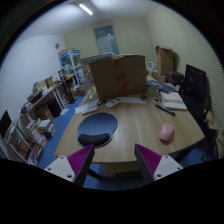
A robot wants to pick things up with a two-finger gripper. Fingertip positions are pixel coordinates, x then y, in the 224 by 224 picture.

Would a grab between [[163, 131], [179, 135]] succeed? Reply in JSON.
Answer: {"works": false, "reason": "finger_hits_object"}

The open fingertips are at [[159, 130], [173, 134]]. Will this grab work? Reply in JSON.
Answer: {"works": true}

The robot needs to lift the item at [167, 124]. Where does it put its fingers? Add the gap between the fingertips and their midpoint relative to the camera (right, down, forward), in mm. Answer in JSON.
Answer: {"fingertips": [[157, 131], [174, 135]], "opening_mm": 88, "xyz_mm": [241, 98, 328]}

